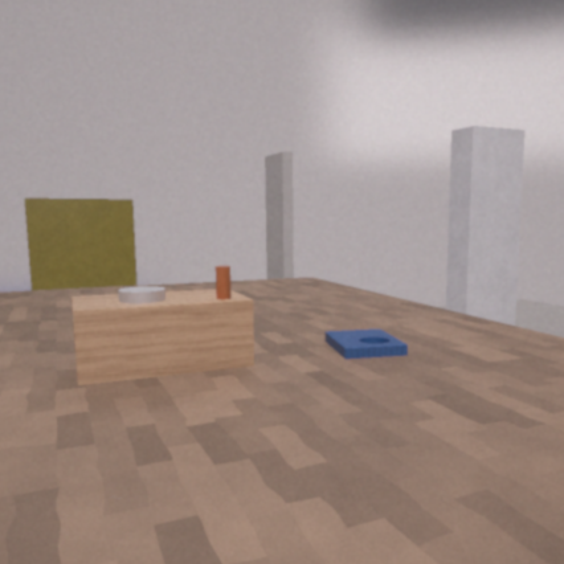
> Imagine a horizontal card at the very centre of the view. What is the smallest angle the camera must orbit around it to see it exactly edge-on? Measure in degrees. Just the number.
7
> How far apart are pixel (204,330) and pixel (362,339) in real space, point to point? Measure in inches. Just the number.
5
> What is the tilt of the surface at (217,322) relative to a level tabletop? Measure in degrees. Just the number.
90
